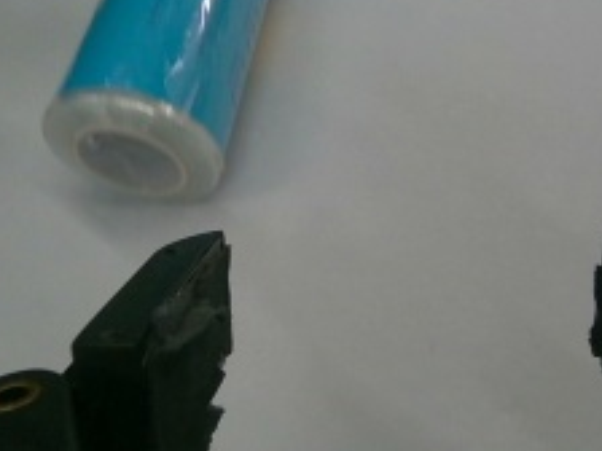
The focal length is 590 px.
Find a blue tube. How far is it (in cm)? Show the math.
Position in the image: (138, 124)
Opposite edges: (93, 22), (248, 65)
Span in pixels = sqrt((248 - 93)^2 + (65 - 22)^2) = 161 px
Physical span: about 5.4 cm
Distance = focal length * physical span / span in pixels = 590 * 5.4 / 161 = 19.8 cm
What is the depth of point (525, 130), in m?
0.234
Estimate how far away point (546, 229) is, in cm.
21.2
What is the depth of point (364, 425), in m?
0.183
